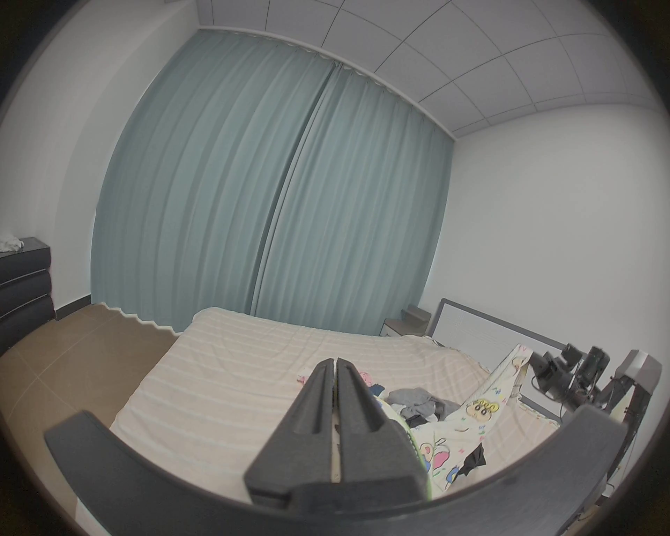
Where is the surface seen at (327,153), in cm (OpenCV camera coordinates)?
(-6.0, -95.7, 135.3)

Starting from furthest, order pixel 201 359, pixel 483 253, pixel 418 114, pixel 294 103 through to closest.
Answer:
pixel 418 114
pixel 483 253
pixel 294 103
pixel 201 359

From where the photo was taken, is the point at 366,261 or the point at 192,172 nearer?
the point at 192,172

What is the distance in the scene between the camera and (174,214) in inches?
41.03

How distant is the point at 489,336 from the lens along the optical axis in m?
1.112

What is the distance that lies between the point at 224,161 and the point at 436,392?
2033mm

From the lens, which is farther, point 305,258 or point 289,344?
point 305,258

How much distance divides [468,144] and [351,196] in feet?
5.779

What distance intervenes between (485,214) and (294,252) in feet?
5.986

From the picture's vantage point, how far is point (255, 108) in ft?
3.534

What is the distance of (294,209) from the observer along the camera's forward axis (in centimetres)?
136.0

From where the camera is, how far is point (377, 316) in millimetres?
1800

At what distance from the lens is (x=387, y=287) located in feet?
5.832

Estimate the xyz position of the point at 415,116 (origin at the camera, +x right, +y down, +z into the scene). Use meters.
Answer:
(0.929, -1.748, 1.591)

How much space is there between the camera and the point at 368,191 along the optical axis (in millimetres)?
1548

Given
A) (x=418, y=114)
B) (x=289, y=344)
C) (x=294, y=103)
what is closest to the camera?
(x=289, y=344)

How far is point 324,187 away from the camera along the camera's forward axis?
1.401m

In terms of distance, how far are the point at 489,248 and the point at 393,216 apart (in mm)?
953

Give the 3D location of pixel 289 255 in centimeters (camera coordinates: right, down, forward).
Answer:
(-34.7, -9.9, 138.5)

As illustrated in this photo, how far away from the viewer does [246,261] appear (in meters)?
1.290

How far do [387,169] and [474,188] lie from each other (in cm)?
99.0

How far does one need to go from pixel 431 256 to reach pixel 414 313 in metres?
0.672
